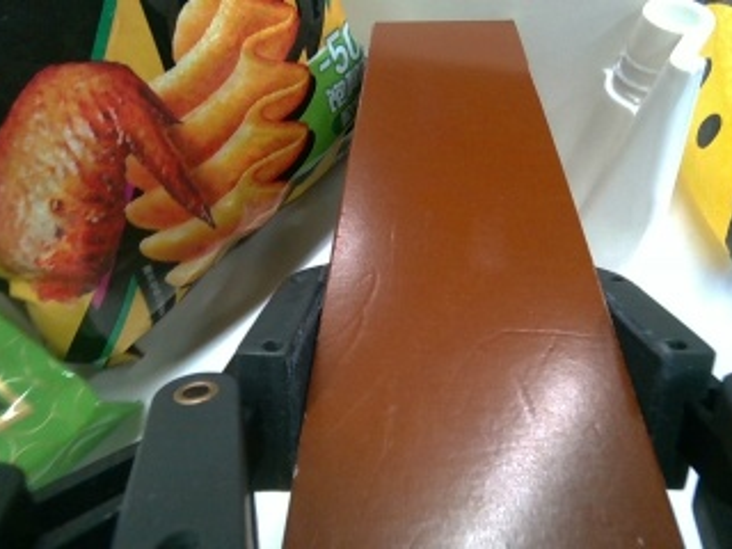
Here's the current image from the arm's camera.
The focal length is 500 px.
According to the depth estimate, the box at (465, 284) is 3 inches from the camera.
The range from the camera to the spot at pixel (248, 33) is 5 inches.
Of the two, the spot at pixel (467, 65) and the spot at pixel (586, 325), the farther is the spot at pixel (467, 65).
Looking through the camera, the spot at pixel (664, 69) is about 5 inches away.
